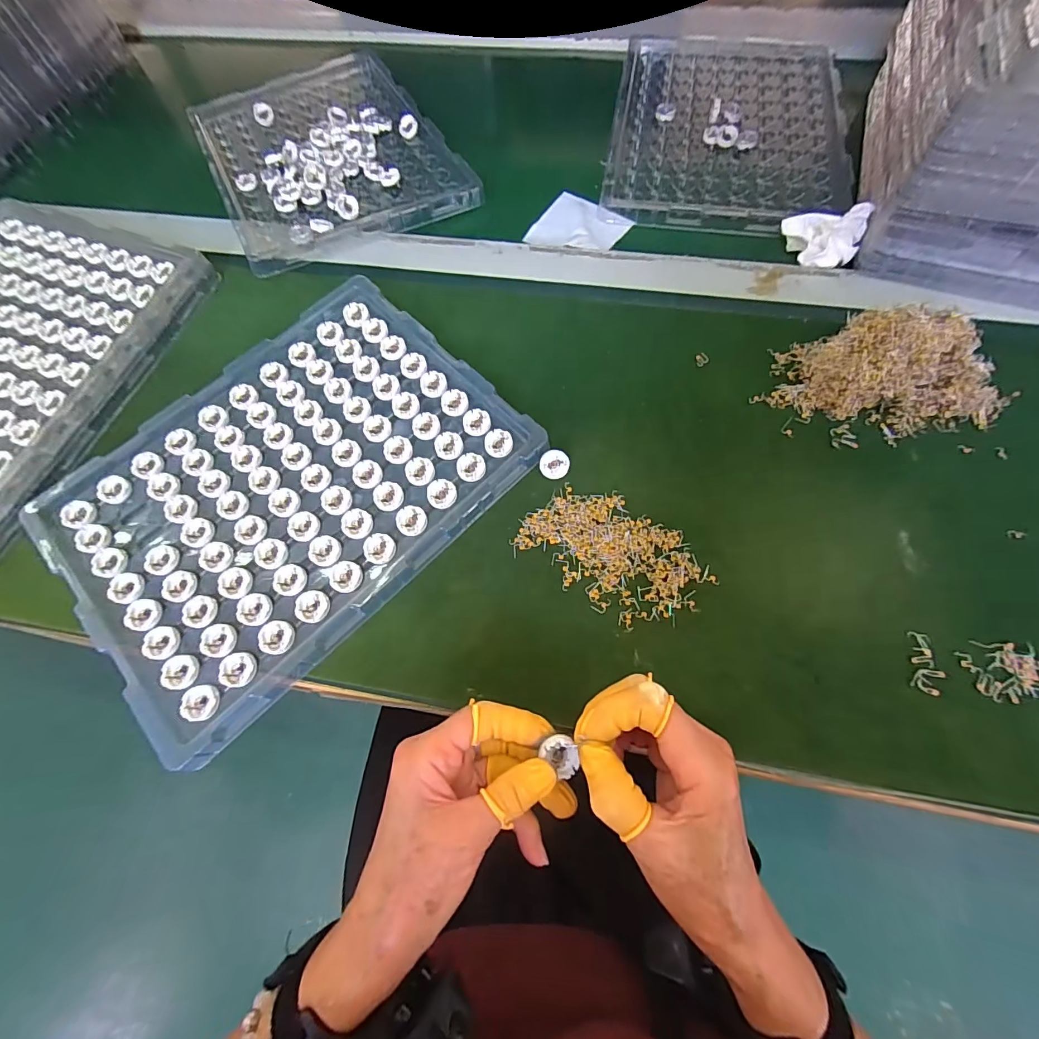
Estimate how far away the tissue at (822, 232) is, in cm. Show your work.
Edge pixels: (780, 227), (874, 209)
Real size: about 9.2 cm
Apparent size = sqrt((874 - 780)^2 + (227 - 209)^2) = 96 px
Focal length: about 440 px
Depth = focal length * real size / apparent size = 440 * 9.2 / 96 = 42.2 cm
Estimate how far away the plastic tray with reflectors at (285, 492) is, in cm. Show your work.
Edge pixels: (128, 707), (490, 385)
Real size: about 39.3 cm
Apparent size = sqrt((490 - 128)^2 + (707 - 385)^2) = 484 px
Depth = focal length * real size / apparent size = 440 * 39.3 / 484 = 35.7 cm
